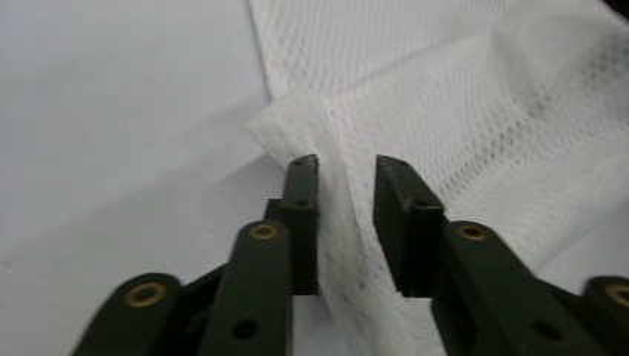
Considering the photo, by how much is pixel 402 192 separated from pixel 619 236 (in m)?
0.256

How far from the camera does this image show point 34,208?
0.113m

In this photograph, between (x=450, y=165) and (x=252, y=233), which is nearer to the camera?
(x=252, y=233)

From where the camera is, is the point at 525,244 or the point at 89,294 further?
the point at 525,244

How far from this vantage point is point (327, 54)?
191mm

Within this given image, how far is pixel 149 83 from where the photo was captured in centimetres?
14.5

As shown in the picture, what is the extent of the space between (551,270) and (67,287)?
245mm

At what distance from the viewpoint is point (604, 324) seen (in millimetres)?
53

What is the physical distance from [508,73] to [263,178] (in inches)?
6.93

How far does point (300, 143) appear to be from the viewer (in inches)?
4.79

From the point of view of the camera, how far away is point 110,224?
0.119 meters

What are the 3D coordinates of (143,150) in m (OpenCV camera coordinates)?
(-0.071, -0.011, 0.133)

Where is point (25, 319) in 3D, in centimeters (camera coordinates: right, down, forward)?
(-9.1, 4.5, 10.1)

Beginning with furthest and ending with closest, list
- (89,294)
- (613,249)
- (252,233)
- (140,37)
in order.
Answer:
(613,249) > (140,37) > (89,294) > (252,233)

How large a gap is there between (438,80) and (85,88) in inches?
7.18

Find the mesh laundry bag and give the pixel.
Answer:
[475, 111]

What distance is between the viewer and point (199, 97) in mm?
152

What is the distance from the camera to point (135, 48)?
0.150m
